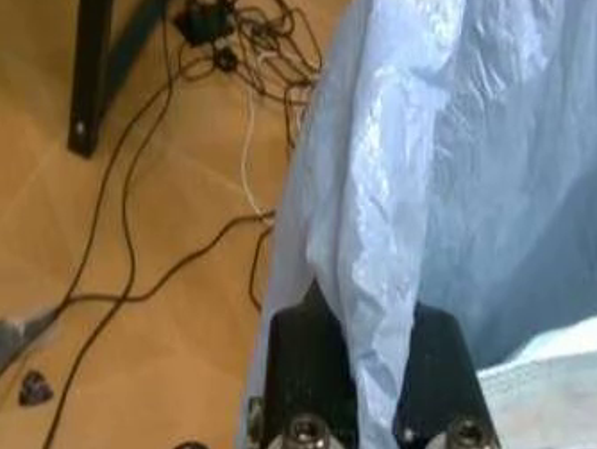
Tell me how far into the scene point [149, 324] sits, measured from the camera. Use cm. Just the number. 110.8
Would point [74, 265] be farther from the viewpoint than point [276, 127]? no
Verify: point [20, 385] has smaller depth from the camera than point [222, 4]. yes
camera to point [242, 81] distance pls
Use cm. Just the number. 162.5
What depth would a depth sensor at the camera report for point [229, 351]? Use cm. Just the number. 113.9
